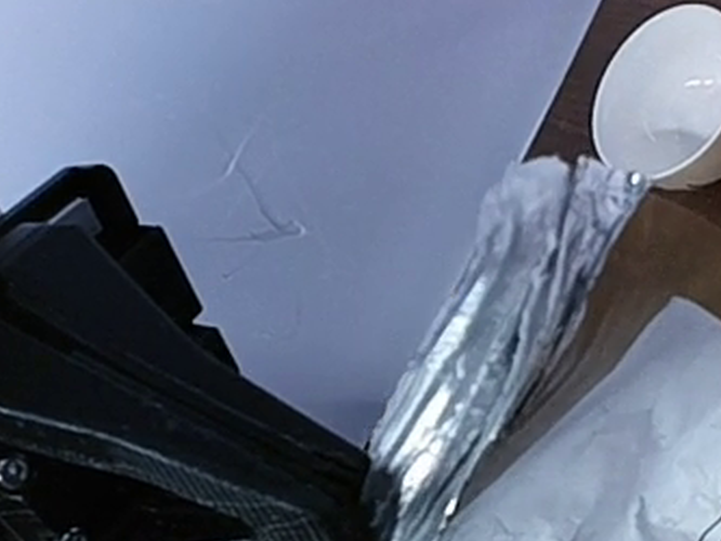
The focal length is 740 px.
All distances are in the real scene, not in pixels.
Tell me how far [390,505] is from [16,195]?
543mm

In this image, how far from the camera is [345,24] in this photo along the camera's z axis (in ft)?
1.901

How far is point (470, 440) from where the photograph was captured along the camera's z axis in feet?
0.332

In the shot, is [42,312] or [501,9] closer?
[42,312]

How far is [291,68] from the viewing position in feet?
1.907

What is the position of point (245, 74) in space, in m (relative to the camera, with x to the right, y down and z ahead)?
(-0.093, -0.157, 0.573)

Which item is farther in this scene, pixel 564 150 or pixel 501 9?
pixel 501 9

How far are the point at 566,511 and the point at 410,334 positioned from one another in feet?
1.944

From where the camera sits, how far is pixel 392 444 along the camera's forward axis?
102mm

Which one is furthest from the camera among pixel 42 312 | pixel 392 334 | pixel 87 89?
pixel 392 334

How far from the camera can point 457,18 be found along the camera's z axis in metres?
0.601

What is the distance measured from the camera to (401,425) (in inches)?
4.03

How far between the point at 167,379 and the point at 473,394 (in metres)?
0.046

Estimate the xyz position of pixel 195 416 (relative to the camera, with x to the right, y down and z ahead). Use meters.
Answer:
(-0.024, 0.022, 0.105)

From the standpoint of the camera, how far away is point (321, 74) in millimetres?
590

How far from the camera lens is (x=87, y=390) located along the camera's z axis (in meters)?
0.106

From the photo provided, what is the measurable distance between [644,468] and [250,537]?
0.212 ft

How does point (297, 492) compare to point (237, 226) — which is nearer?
point (297, 492)

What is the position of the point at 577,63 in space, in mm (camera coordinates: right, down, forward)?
(183, -172, 582)

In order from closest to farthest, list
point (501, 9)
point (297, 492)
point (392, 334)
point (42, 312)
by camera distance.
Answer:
point (297, 492)
point (42, 312)
point (501, 9)
point (392, 334)

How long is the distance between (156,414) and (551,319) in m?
0.058

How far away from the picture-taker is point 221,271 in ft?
2.074

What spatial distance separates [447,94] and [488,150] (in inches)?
2.66
